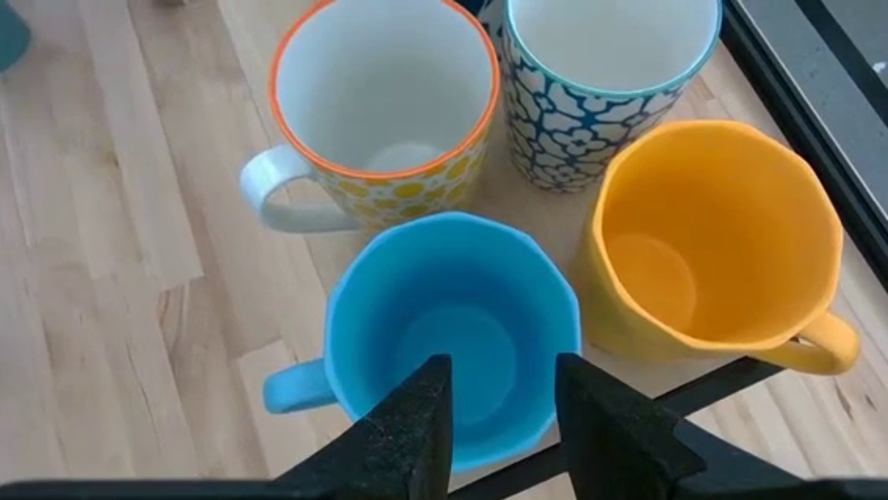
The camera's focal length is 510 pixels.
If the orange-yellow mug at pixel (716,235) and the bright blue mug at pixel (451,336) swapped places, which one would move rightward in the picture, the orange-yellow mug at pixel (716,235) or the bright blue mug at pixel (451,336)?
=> The bright blue mug
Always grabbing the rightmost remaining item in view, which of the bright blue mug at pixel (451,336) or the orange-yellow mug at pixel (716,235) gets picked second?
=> The bright blue mug
